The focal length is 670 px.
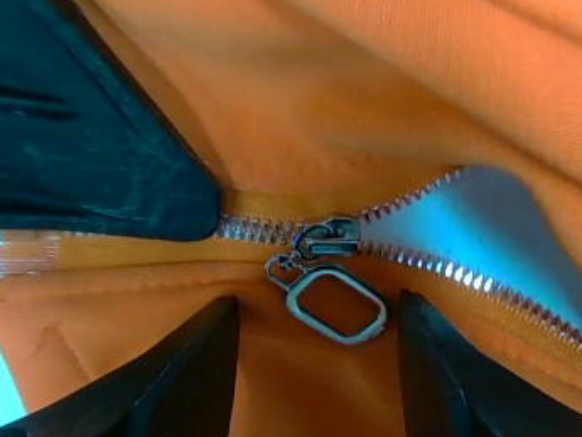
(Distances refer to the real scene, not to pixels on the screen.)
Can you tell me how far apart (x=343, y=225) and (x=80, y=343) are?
71 millimetres

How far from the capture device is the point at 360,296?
140 mm

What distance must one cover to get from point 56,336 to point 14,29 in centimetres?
7.6

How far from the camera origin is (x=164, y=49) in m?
0.125

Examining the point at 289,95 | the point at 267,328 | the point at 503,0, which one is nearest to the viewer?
the point at 503,0

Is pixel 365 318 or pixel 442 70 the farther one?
pixel 365 318

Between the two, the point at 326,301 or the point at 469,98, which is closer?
the point at 469,98

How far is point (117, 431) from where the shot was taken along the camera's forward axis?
79 millimetres

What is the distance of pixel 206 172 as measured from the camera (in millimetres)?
132

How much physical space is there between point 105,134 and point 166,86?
0.015 metres

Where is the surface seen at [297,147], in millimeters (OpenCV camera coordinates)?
(1, -14, 131)

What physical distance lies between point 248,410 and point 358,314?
34 mm

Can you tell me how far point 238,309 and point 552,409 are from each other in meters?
0.081

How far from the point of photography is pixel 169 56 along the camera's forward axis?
0.414 ft

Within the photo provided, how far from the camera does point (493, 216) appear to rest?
12.8 cm

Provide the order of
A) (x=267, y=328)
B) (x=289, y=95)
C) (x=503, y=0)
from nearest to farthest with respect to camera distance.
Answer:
1. (x=503, y=0)
2. (x=289, y=95)
3. (x=267, y=328)

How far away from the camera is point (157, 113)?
12.8cm

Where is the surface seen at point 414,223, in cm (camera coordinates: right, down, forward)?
(2.5, 0.1, 13.2)

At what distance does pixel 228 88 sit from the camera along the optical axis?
0.418 feet

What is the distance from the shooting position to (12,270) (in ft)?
0.531

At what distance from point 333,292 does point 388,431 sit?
36 mm

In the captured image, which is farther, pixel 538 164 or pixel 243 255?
pixel 243 255

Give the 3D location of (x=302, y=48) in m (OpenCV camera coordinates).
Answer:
(0.002, -0.029, 0.115)
